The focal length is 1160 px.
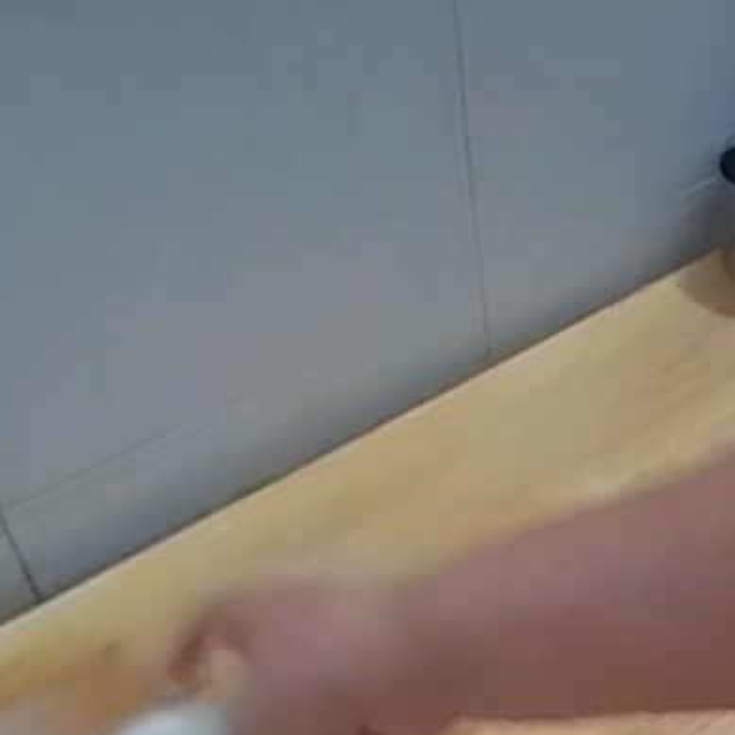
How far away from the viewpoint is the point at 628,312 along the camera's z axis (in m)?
0.768

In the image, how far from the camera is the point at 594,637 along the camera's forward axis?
1.127ft

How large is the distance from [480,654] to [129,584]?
30.8cm

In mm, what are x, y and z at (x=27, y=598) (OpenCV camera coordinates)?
(-184, 127, 655)

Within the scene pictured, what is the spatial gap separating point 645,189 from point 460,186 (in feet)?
0.486

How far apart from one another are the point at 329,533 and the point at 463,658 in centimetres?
27.4

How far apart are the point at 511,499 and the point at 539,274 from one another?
1.033 feet

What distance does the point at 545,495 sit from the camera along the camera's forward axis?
0.643m

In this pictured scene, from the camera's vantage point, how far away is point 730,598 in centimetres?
32.3

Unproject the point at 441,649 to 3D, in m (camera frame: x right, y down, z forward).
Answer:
(0.024, 0.091, 0.367)

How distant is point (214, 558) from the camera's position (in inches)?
24.72

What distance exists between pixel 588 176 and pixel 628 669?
57.9 cm

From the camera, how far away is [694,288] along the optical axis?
31.77 inches

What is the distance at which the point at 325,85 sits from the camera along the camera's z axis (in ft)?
2.432

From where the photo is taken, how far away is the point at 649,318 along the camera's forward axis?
769 millimetres

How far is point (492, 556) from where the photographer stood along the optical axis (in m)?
0.357

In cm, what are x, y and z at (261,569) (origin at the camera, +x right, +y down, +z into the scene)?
(-5.6, 11.0, 63.1)
